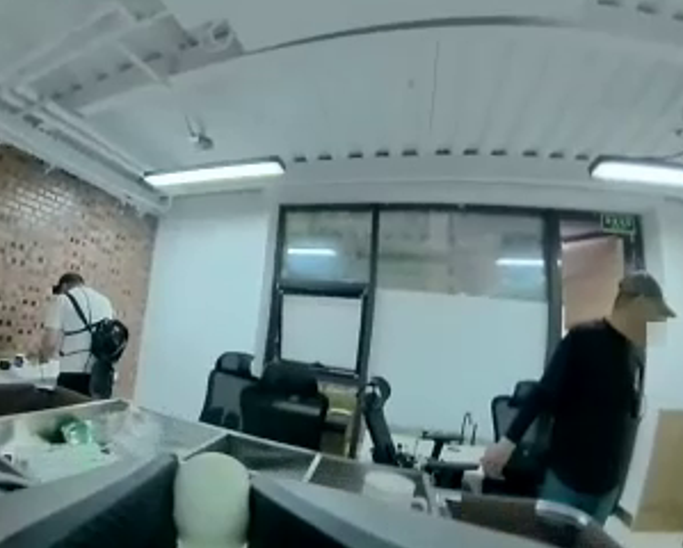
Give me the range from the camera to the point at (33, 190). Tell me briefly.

The depth of the point at (33, 190) is 73.4 inches.

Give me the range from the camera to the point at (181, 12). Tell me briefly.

The depth of the point at (181, 12) is 43.1 inches.

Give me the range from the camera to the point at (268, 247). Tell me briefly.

The depth of the point at (268, 247) is 129.7 inches.

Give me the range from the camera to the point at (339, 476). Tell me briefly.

The depth of the point at (339, 476) is 25.5 inches.

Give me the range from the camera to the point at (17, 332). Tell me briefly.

The depth of the point at (17, 332) is 68.1 inches.

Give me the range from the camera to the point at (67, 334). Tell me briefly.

The depth of the point at (67, 334) is 62.3 inches.

